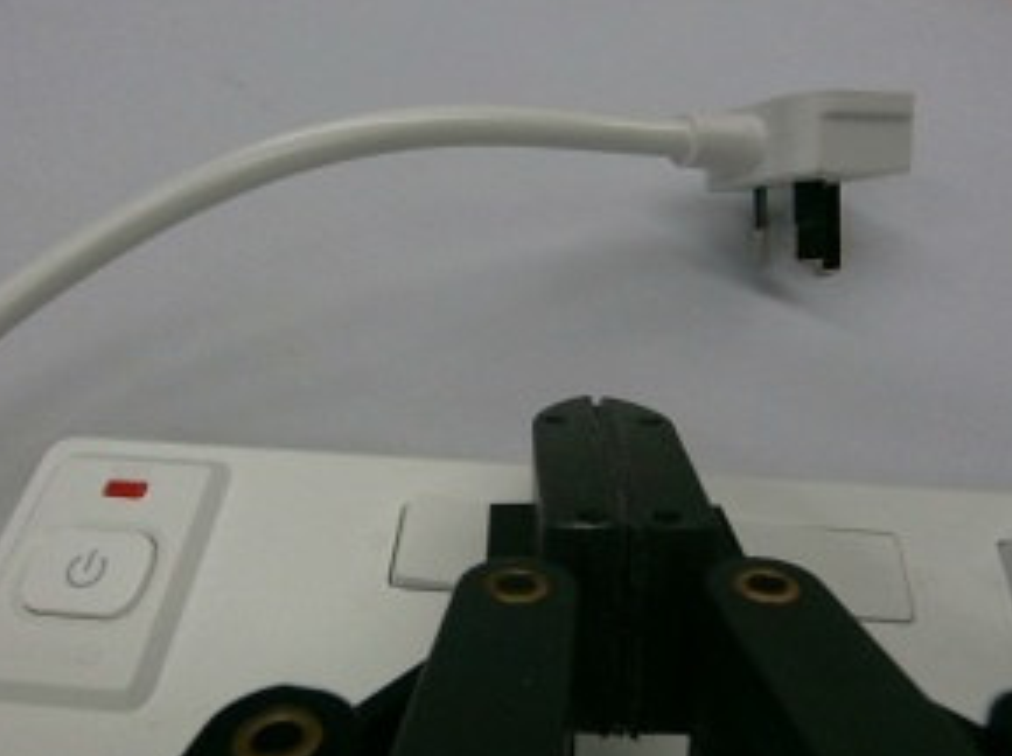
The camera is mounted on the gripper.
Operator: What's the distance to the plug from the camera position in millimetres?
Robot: 150
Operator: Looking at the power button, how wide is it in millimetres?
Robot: 18
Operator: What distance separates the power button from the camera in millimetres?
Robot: 109
